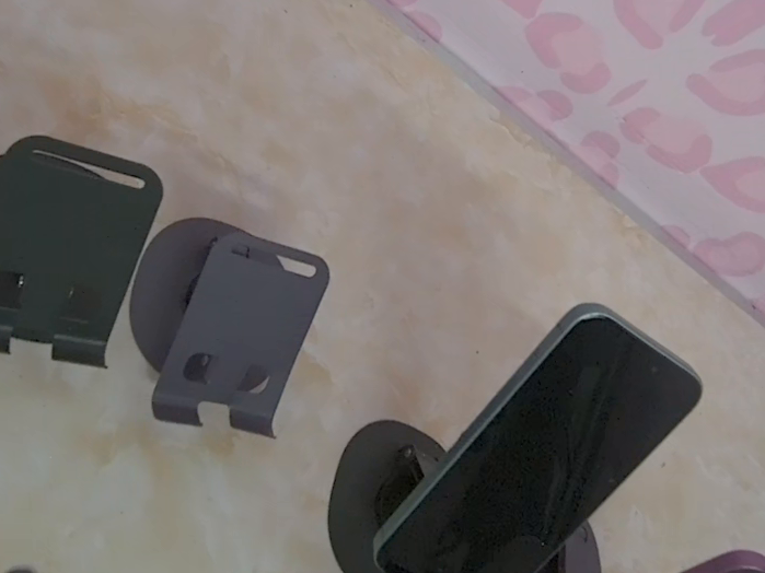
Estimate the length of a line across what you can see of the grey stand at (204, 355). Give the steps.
True span ≈ 8.4 cm
Edges: (181, 422), (247, 234)
Span in pixels = √((247 - 181)² + (422 - 234)²) = 199 px
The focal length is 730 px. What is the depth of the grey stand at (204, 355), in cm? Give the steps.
Distance from the camera = focal length · true span / span in pixels = 730 · 8.4 / 199 = 30.8 cm
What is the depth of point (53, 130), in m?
0.36
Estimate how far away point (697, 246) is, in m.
0.65
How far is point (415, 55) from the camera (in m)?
0.52
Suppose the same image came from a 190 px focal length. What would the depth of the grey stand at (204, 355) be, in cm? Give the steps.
Distance from the camera = focal length · true span / span in pixels = 190 · 8.4 / 199 = 8.0 cm
